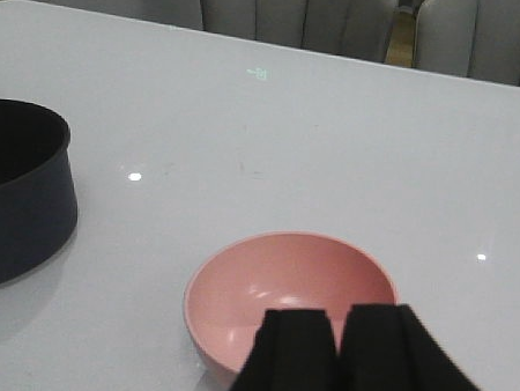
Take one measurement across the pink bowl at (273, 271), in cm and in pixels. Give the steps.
Actual span: about 13.5 cm
Edges: (186, 320), (379, 267)
Apparent span = sqrt((379 - 186)^2 + (320 - 267)^2) = 200 px
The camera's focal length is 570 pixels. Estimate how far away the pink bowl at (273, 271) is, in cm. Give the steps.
Distance from the camera = focal length * actual span / apparent span = 570 * 13.5 / 200 = 38.5 cm
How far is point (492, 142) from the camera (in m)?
0.703
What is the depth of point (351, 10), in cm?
130.0
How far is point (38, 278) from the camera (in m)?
0.440
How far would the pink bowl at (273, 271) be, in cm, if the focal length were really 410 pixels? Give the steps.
Distance from the camera = focal length * actual span / apparent span = 410 * 13.5 / 200 = 27.7 cm
